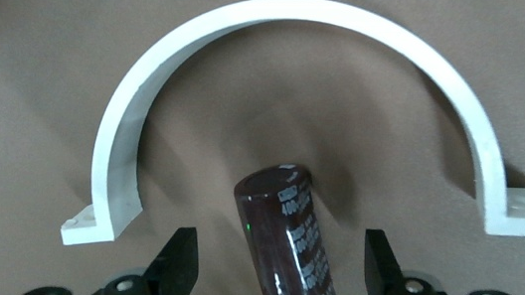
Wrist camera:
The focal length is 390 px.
Scanning sideways across the image, starting from which edge, left or right, would the white curved clip turn up later?
Answer: Left
If a robot told to pick up whichever of the dark capacitor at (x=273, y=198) or the white curved clip is on the right grabbed the wrong one, which did it grab?
Answer: The dark capacitor
